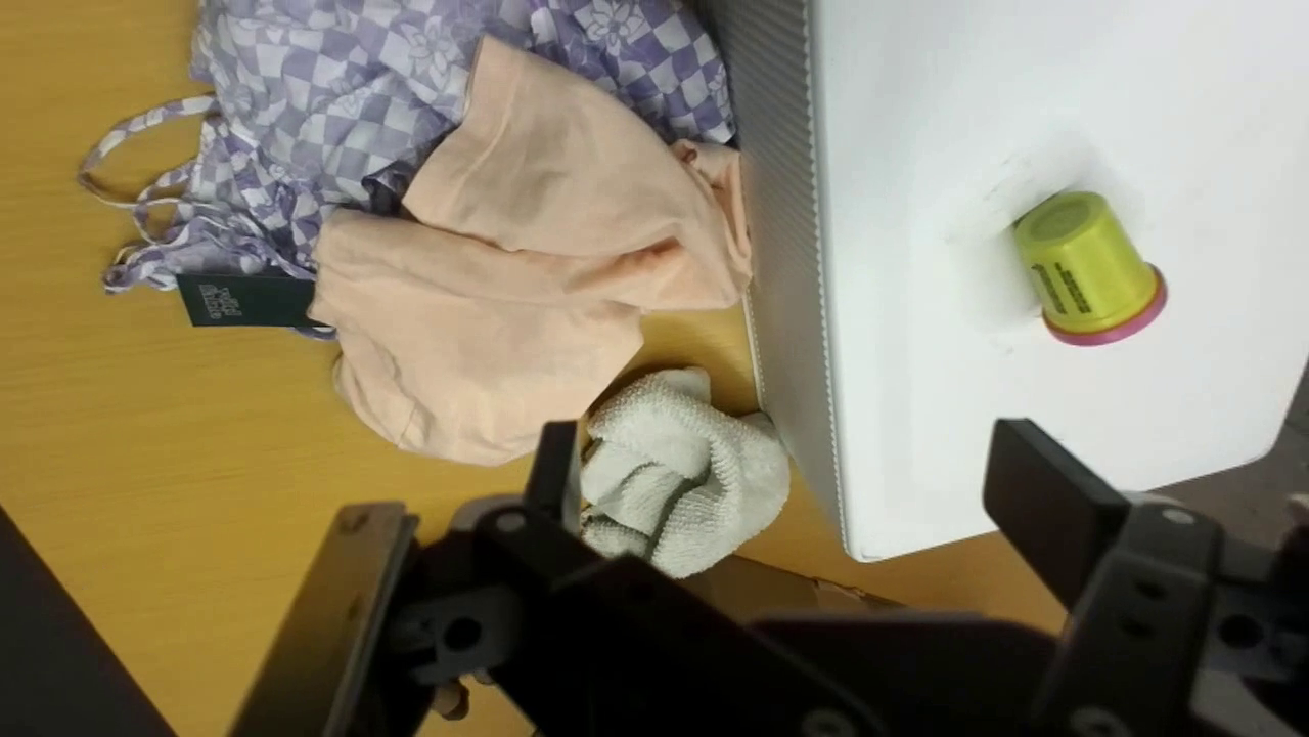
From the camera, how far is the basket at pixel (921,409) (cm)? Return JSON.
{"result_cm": 38.9}
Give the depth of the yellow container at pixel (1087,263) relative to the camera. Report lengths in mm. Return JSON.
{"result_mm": 313}
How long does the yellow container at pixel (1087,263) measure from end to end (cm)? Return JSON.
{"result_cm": 6.8}
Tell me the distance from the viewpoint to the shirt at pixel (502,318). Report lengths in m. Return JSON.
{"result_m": 0.418}
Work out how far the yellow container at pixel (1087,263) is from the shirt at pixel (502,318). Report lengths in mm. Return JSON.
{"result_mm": 286}
